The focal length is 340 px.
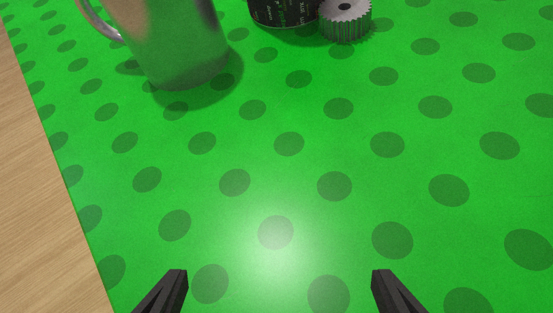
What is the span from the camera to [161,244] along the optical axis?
18.3cm

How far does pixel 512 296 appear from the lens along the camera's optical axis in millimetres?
140

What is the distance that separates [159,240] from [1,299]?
39.41 inches

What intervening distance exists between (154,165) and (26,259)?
979 mm

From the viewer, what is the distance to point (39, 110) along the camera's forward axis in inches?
10.72

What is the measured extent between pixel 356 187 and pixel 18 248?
44.23 inches

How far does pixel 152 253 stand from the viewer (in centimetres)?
18.0

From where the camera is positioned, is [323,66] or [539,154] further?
[323,66]

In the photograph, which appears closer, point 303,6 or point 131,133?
point 131,133

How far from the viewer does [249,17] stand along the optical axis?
0.976 ft

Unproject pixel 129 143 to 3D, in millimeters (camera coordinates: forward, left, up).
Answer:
(232, 101, 9)

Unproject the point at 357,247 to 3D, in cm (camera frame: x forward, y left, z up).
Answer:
(16.3, -3.9, -4.4)

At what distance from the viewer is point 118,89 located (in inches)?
10.62

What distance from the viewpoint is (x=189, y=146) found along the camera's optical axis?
221mm

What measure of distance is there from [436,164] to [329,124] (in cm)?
6.6

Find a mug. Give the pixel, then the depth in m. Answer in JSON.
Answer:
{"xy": [164, 35], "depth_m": 0.218}

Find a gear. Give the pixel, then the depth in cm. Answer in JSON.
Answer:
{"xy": [345, 18], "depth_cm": 24.3}

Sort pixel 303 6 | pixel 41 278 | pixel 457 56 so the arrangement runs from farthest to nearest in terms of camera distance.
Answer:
pixel 41 278
pixel 303 6
pixel 457 56

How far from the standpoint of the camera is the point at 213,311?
0.157 m
